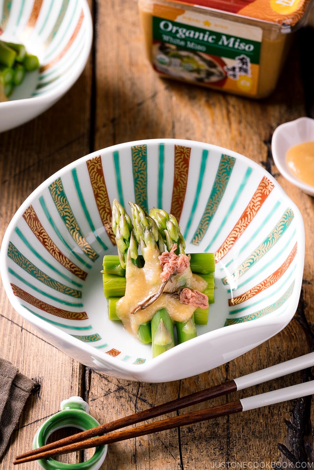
What depth would a depth sensor at the camera report for the wooden chopstick at (137, 432)? Measure in cm. Leave out the unit. -> 37.9
What depth would a depth sensor at the camera report for the spot at pixel (43, 270)? Measure in cm. Leave out the unit. -> 42.4
What depth would a depth sensor at the camera report for the asparagus spear at (195, 263)? Measure in cm. Leave out the unit. -> 42.6
